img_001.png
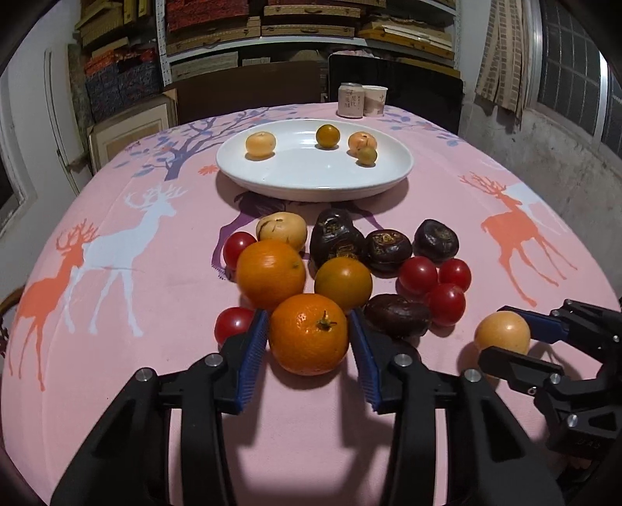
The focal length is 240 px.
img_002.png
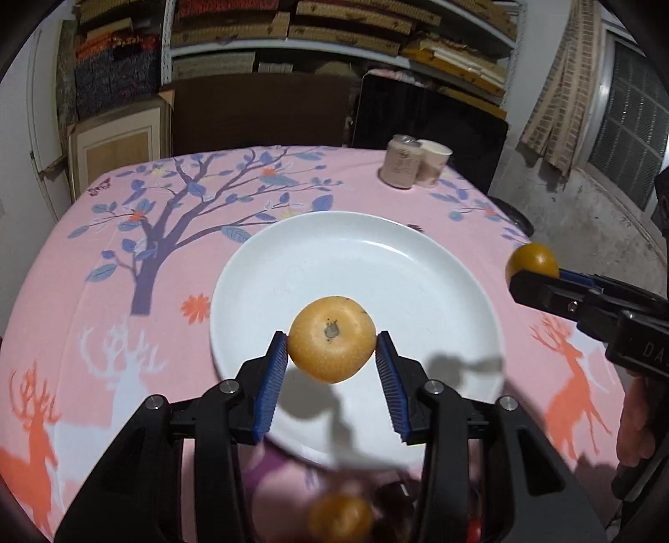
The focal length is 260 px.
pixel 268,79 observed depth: 88.7 cm
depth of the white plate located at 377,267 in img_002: 27.9 cm
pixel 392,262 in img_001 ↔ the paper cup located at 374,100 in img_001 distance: 52.9 cm
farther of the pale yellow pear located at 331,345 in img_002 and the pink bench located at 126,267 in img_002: The pink bench
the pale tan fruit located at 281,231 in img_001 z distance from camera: 17.6 cm
